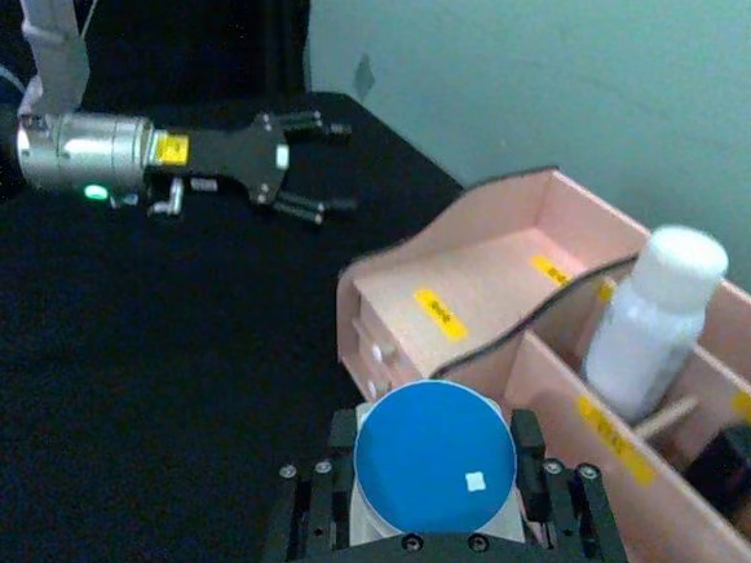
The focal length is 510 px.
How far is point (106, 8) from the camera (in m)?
0.757
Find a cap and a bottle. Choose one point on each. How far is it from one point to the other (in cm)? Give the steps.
Cap: at (679, 269), depth ≈ 22.0 cm
Bottle: at (650, 326), depth ≈ 23.8 cm
Gap across the image ≈ 2.7 cm
Depth gap = 23.8 - 22.0 = 1.8 cm
Straight-line distance = √(gap across the image² + depth gap²) = √(2.7² + 1.8²) = 3.2 cm
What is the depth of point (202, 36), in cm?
85.6
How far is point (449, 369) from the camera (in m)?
0.284
